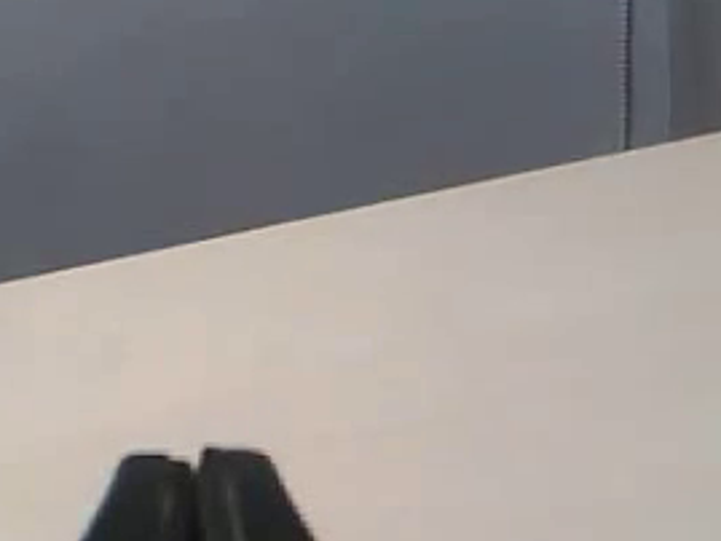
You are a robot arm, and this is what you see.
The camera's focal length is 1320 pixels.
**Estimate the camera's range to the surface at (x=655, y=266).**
61.6 cm.

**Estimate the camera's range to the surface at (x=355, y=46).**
82.1 cm.

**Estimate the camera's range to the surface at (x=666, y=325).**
56.9 cm.

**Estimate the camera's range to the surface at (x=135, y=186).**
81.7 cm.

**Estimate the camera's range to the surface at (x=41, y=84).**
77.4 cm.

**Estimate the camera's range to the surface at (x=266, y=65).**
80.9 cm.

